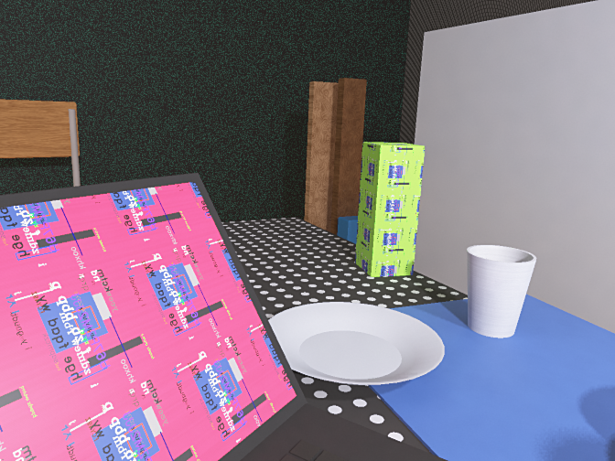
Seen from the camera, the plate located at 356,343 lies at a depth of 52.5 centimetres.
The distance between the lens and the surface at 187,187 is 40.8 centimetres.
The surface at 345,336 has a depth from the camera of 54.1 centimetres.
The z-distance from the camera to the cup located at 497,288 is 54.4 centimetres.
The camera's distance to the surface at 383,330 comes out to 54.9 centimetres.
